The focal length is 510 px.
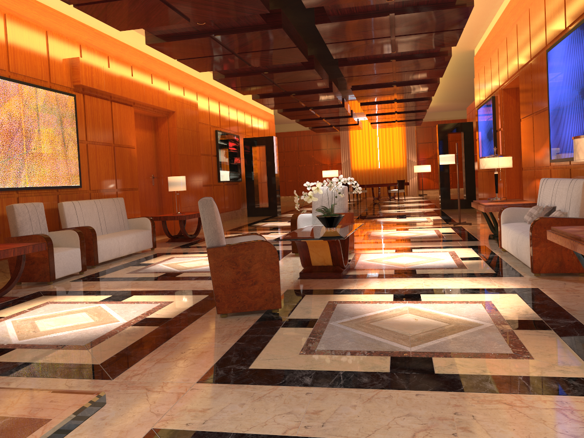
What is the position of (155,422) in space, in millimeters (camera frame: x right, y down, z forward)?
(-619, 1020, 2299)

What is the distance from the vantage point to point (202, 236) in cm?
1053

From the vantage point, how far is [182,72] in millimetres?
12053

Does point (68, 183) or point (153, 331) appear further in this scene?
point (68, 183)

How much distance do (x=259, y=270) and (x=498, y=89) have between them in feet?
26.1

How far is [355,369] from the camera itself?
2.82m

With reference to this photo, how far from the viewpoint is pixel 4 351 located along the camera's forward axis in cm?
348

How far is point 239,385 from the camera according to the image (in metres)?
2.68

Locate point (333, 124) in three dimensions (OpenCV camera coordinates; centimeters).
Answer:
(172, -303, 2068)

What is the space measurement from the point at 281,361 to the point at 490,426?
4.15ft

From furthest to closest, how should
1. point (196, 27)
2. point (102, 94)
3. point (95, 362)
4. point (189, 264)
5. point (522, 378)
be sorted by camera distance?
point (102, 94) > point (196, 27) > point (189, 264) > point (95, 362) > point (522, 378)

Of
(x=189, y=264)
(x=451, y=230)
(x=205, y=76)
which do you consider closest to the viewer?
(x=189, y=264)

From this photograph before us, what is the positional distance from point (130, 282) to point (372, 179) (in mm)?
21736

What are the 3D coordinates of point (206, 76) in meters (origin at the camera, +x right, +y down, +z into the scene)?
(-2.32, -3.29, 13.64)

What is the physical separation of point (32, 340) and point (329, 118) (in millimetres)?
15974

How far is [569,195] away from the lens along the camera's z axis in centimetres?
516

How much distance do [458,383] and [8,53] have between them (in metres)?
6.72

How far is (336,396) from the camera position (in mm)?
2485

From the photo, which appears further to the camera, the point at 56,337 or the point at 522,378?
the point at 56,337

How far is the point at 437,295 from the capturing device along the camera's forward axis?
442cm

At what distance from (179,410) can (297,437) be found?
25.3 inches

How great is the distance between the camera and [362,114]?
82.8 ft
